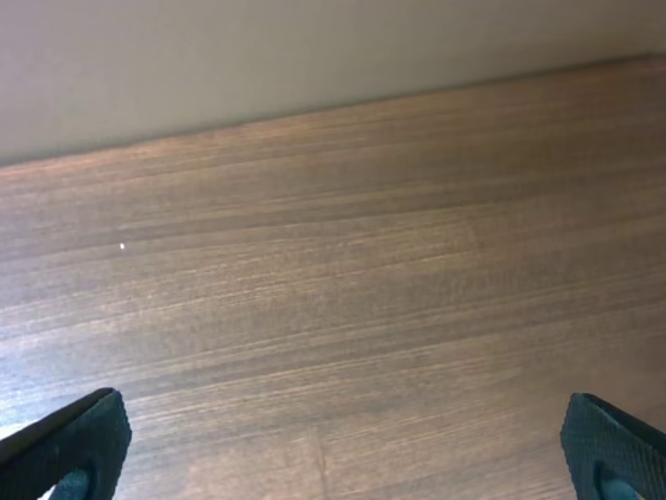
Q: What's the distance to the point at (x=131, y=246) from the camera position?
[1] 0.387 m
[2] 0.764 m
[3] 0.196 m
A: 1
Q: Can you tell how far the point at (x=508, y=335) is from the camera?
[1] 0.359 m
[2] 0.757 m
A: 1
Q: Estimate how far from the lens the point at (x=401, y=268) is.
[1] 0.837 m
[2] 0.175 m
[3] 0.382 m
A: 3
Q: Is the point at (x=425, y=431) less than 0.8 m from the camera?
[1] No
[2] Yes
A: 2
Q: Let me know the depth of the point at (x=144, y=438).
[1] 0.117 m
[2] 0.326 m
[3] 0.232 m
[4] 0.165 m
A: 2
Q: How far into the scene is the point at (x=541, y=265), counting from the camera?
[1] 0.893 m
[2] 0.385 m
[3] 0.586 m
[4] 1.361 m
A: 2
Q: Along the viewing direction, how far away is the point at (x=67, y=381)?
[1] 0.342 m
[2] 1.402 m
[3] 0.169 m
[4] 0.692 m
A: 1
